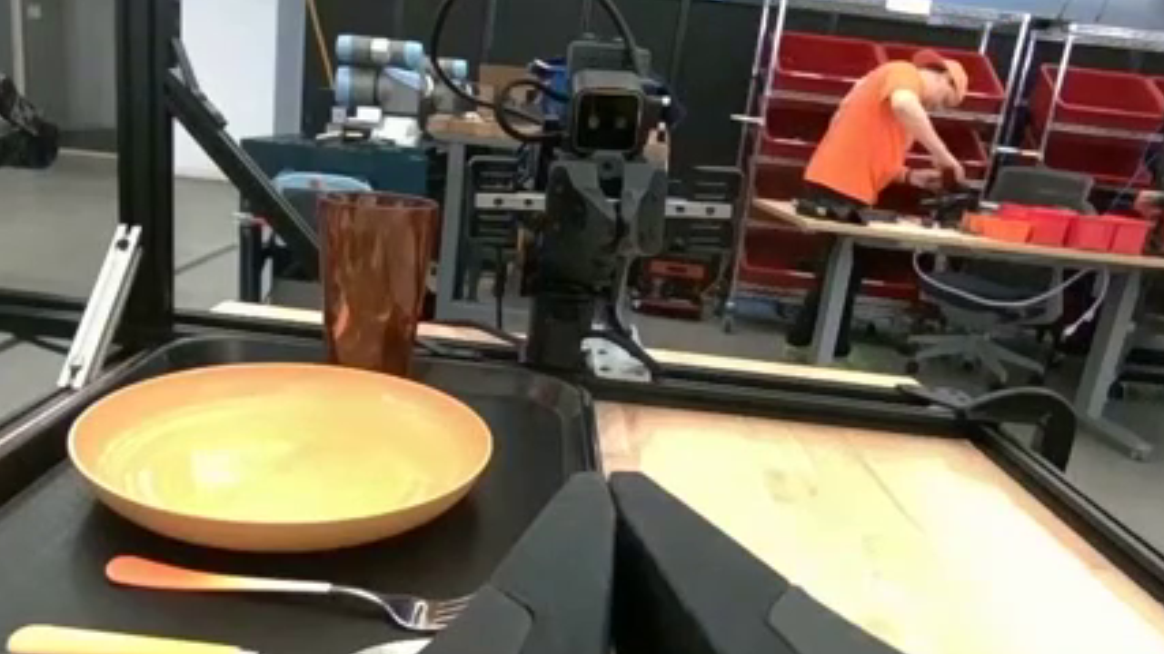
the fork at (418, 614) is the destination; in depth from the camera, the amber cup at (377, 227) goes closer
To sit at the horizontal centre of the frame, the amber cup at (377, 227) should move right.
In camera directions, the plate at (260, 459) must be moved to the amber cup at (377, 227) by 6 centimetres to the right, 16 centimetres up and 7 centimetres forward.
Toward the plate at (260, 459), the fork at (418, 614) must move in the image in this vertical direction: up.
